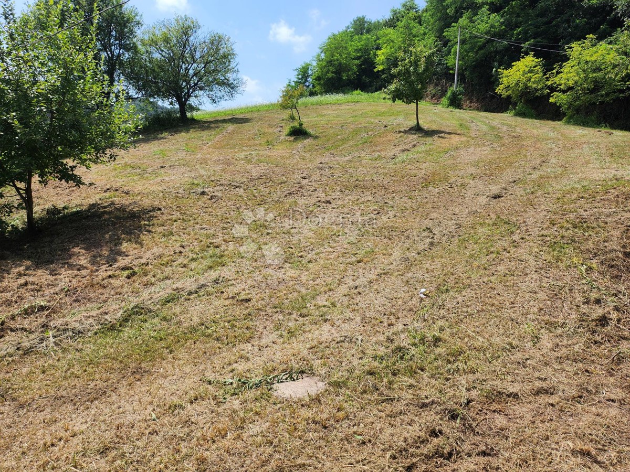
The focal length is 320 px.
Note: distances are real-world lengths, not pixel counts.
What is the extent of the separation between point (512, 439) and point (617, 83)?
87.2 feet

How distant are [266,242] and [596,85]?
2560 centimetres

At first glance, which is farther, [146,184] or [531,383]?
[146,184]

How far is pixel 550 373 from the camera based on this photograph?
3846 millimetres

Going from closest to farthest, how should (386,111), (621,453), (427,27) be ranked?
(621,453), (386,111), (427,27)

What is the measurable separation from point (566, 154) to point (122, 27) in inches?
1489

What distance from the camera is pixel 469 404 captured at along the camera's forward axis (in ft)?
11.7

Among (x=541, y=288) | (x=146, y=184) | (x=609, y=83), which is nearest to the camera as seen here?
(x=541, y=288)

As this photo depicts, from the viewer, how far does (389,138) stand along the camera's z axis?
18172mm

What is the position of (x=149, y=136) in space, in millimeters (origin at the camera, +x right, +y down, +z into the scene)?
(-13687, -8291, 26516)

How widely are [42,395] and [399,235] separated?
23.6 feet

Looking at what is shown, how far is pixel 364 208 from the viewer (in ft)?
32.6

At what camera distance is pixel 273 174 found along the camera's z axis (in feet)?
44.9

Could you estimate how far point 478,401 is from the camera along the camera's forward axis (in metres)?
3.58

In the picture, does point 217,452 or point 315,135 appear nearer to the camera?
point 217,452

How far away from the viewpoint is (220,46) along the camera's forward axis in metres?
30.5

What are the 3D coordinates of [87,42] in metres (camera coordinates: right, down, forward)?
(-6.89, -5.87, 9.71)

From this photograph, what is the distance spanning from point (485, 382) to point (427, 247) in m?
3.76

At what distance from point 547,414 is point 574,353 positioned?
1.20 metres

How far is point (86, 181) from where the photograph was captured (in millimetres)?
14422

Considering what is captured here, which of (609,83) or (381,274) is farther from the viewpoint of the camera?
(609,83)

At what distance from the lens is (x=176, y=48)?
29.4 metres

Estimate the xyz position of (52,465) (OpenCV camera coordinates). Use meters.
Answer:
(-2.60, 2.28, 3.17)
